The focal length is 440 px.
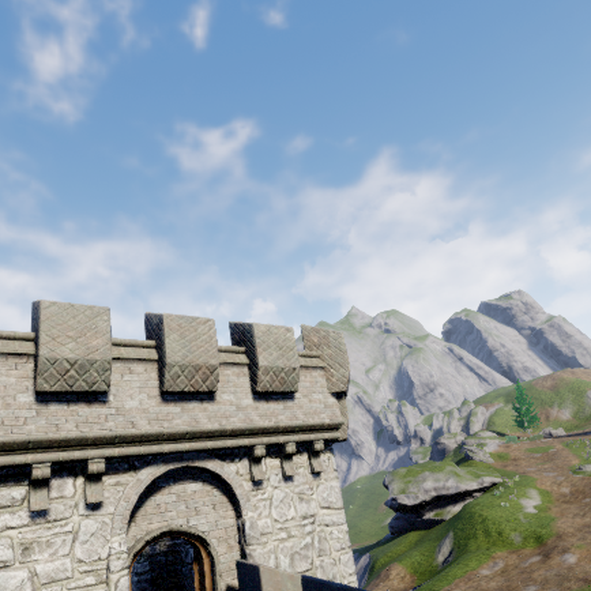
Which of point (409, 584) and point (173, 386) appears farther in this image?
point (409, 584)

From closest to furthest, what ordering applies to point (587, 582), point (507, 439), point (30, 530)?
point (30, 530)
point (587, 582)
point (507, 439)

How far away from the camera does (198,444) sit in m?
9.62

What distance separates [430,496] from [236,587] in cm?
4902

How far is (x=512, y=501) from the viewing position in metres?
43.7

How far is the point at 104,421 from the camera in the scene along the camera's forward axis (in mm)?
8487

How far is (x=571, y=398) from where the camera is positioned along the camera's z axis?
264ft

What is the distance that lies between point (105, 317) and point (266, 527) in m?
6.36

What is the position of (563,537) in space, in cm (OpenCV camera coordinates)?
(2165, 2001, 3548)

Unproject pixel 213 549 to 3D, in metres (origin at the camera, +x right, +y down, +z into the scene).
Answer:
(-1.92, 5.92, 9.37)

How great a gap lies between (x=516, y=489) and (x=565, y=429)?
36.6 metres

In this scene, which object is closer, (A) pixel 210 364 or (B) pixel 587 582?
(A) pixel 210 364

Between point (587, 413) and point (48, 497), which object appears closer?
point (48, 497)

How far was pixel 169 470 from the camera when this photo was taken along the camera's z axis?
9.72 m

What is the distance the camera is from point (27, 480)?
761cm

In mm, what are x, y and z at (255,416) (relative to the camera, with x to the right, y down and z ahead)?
(-1067, 3163, 10827)

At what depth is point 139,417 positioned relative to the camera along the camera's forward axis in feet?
29.5

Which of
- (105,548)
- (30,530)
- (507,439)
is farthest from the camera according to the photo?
(507,439)

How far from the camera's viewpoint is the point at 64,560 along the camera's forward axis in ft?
24.3

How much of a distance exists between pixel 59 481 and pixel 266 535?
5052 millimetres

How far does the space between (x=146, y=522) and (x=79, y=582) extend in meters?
1.77

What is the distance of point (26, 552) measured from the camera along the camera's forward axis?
7.12 meters

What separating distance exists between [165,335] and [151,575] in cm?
1121
